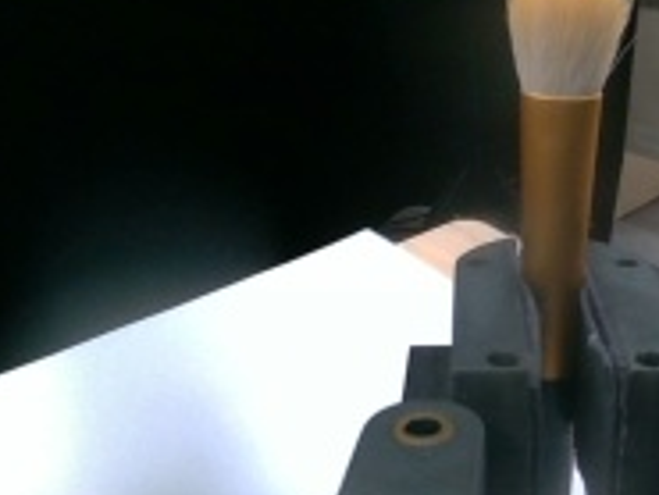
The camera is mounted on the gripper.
farther from lens, the spot at (393,318) or the spot at (201,51): spot at (201,51)
the spot at (315,1) camera distance (m): 1.12
the spot at (37,425) depth (from camera) (m): 0.49
